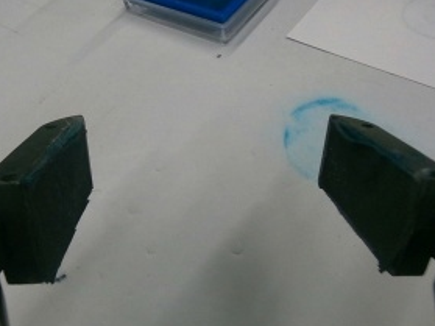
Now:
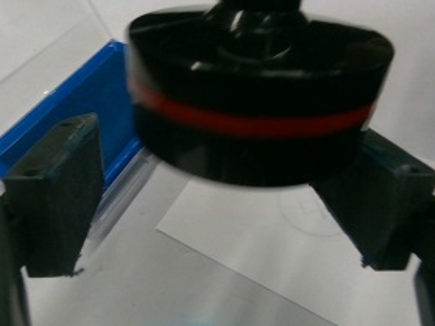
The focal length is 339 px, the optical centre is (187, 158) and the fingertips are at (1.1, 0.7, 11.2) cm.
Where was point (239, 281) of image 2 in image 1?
[367, 71]
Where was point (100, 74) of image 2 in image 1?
out of view
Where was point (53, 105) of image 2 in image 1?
out of view
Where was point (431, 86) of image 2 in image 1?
out of view
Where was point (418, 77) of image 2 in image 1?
out of view
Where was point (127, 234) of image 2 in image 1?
[258, 42]
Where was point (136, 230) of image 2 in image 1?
[267, 39]
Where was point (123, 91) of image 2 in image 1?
out of view
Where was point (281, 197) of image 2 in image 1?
[406, 13]
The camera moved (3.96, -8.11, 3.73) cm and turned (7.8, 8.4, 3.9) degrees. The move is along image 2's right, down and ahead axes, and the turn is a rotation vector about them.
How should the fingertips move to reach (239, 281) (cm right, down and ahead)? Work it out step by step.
Match in image 1: (367, 71)
Lens distortion: small
Corrected for the turn = (367, 71) rotated by (-7.8, -8.4, -3.9) degrees = (300, 113)
Disparity in y = 113 - 281 = -168 px
Pixels from centre = 113 - 158 = -45 px
Depth = (focal length * move down - pixels from centre * move ahead) / disparity = (339 * (-8.11) - (-45) * 3.73) / (-168) = (-2749.29 - (-167.85)) / (-168) = -2581.44 / (-168) = 15.4 cm
Right of the camera = (x - centre x) * depth / focal length = (239 - 187) * 15.4 / 339 = 2.4 cm
Down from the camera = (y - centre y) * depth / focal length = (281 - 158) * 15.4 / 339 = 5.6 cm
Offset = (right, down, depth) - fingertips = (2.4, 5.6, 15.4) - (1.1, 0.7, 11.2) = (1.3, 4.9, 4.2) cm
Between the fingers? no
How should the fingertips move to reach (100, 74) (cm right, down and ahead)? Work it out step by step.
Match in image 1: out of view, so can't triangulate
Depth by eye ~ 23.8 cm
Right of the camera = (x - centre x) * depth / focal length = (100 - 187) * 23.8 / 339 = -6.1 cm
Down from the camera = (y - centre y) * depth / focal length = (74 - 158) * 23.8 / 339 = -5.9 cm
Offset = (right, down, depth) - fingertips = (-6.1, -5.9, 23.8) - (1.1, 0.7, 11.2) = (-7.2, -6.6, 12.6) cm
Between the fingers? no
